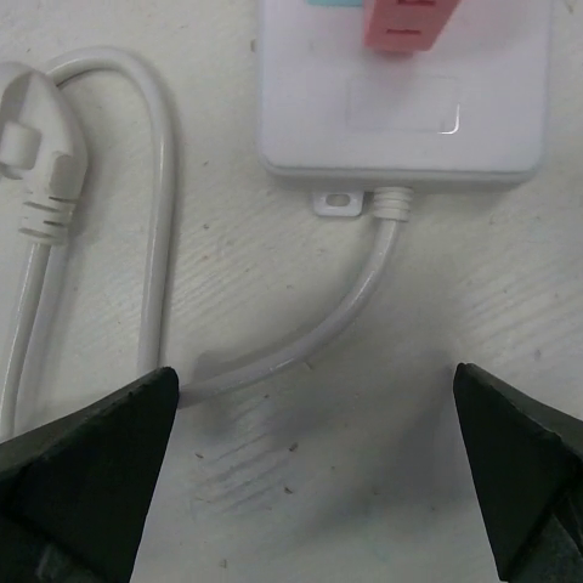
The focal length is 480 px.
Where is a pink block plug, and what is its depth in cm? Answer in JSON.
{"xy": [408, 22], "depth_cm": 10.1}
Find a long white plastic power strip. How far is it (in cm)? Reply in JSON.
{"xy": [405, 115], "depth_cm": 12.6}
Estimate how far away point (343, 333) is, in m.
0.159
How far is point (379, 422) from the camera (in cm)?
16.1
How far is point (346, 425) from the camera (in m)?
0.161
